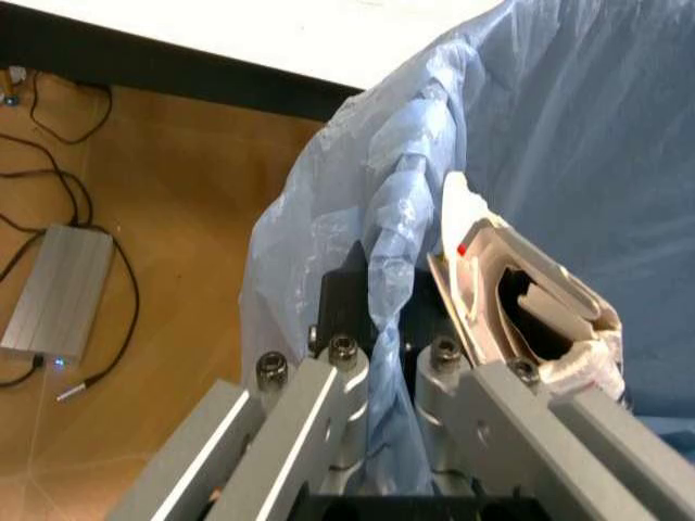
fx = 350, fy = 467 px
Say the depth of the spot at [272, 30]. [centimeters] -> 26.5 cm.
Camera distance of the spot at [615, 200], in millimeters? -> 180 mm.
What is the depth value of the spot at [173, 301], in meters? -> 0.903 m.
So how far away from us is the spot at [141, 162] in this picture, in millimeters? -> 1037 mm.
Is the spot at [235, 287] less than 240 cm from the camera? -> Yes.
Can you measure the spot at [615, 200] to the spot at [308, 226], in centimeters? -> 16.2 cm.
